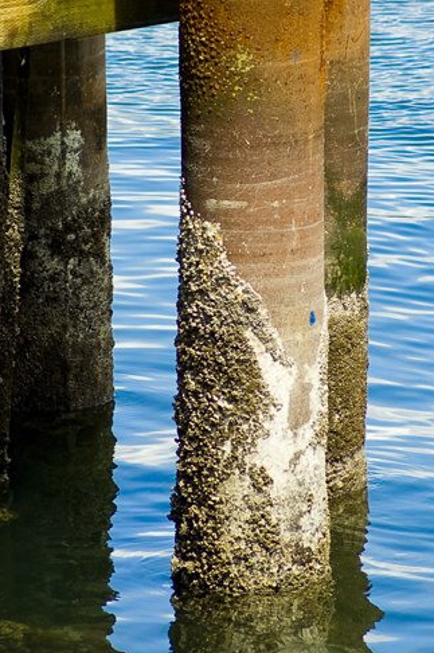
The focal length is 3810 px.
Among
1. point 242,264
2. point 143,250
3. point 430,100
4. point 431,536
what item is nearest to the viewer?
point 242,264

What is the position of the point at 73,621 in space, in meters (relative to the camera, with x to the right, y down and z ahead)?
(-0.52, 1.06, 13.71)

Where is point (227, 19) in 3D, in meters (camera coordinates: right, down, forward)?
(0.03, -0.94, 11.69)

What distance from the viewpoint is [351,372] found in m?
14.4

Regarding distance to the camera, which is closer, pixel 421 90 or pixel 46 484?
pixel 46 484

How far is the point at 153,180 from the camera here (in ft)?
82.4

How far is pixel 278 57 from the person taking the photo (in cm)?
1171

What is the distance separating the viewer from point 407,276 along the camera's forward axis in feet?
71.9

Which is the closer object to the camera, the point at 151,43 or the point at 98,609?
the point at 98,609

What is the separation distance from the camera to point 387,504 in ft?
52.3

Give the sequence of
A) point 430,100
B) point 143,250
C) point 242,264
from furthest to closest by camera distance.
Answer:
point 430,100 → point 143,250 → point 242,264

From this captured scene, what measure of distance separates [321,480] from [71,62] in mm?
3587

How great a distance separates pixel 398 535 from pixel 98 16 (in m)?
3.39

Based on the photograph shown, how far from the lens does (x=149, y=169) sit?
25.6 metres

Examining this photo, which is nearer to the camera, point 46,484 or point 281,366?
point 281,366

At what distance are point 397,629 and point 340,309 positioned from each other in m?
1.27

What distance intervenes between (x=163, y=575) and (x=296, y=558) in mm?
2097

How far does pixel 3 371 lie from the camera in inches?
582

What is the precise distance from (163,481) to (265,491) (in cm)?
437

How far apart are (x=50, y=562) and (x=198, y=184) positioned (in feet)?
10.3

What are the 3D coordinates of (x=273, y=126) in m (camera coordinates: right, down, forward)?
(0.17, -0.62, 11.74)

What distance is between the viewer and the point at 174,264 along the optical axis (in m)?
22.3

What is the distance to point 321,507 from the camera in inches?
495
